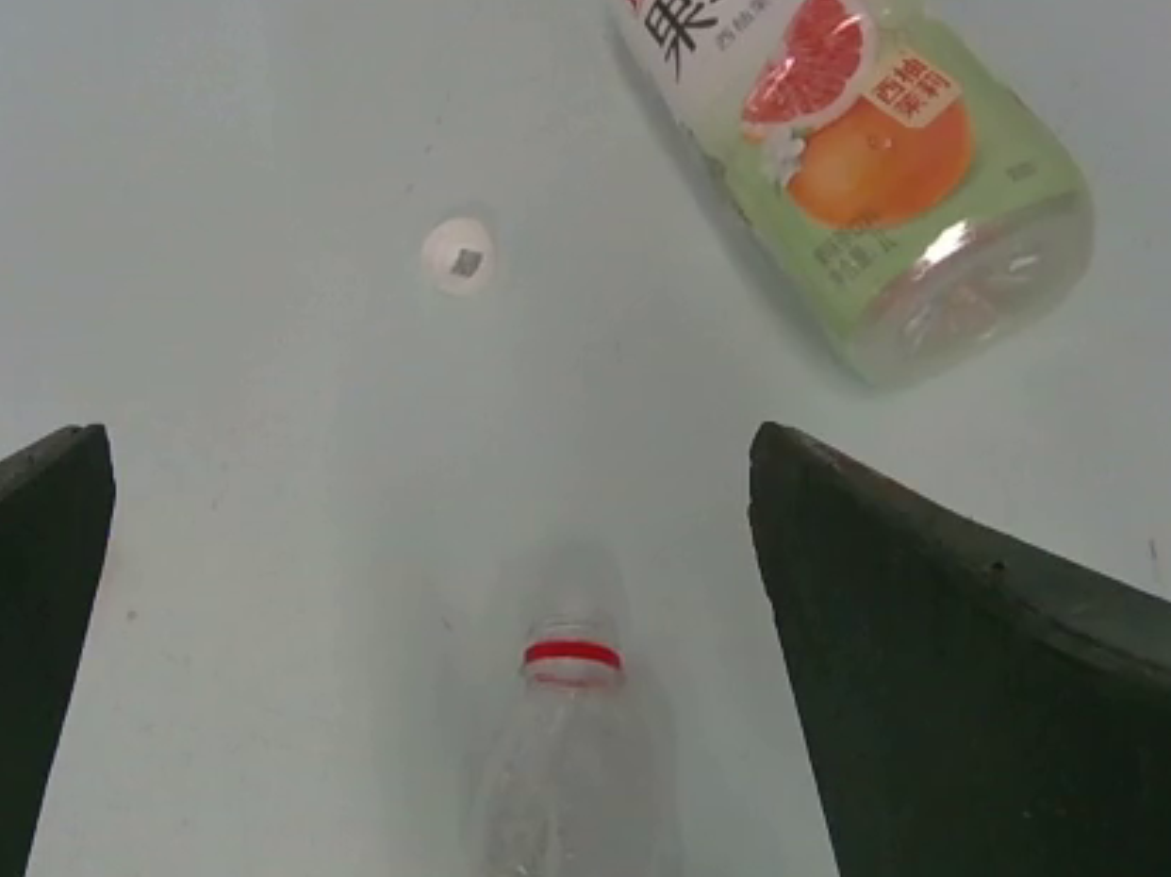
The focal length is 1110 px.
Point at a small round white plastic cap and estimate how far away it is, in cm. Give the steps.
Position in the image: (462, 250)
Edges: (458, 219), (458, 295)
Apparent size = 295 - 219 = 76 px
Real size ≈ 3.2 cm
Depth = focal length × real size / apparent size = 1110 × 3.2 / 76 = 46.7 cm
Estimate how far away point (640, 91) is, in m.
0.448
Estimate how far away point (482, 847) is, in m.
0.337
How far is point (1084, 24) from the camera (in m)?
0.378
